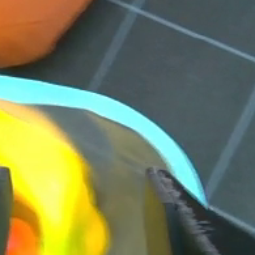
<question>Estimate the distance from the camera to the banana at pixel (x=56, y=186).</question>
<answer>~0.246 m</answer>
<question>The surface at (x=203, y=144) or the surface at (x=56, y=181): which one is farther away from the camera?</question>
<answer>The surface at (x=203, y=144)</answer>
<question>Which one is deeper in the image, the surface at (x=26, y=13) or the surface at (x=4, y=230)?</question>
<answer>The surface at (x=26, y=13)</answer>
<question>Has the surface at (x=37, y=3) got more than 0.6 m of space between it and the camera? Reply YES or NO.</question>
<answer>NO</answer>
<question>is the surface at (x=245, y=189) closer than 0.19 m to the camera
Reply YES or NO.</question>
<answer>NO</answer>
